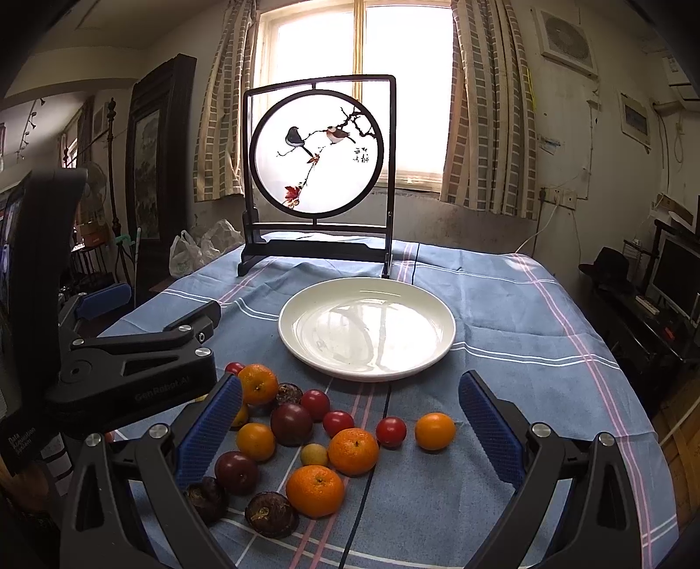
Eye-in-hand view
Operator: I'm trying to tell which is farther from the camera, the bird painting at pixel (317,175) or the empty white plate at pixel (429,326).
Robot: The bird painting
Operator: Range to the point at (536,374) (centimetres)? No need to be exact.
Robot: 30 centimetres
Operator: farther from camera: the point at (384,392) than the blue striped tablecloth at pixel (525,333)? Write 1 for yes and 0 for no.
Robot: 0
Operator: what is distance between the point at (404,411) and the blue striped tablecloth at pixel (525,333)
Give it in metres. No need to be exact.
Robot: 0.27 metres
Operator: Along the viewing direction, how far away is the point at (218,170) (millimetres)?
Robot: 1102 millimetres
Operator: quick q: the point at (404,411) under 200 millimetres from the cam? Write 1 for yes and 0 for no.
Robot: 0
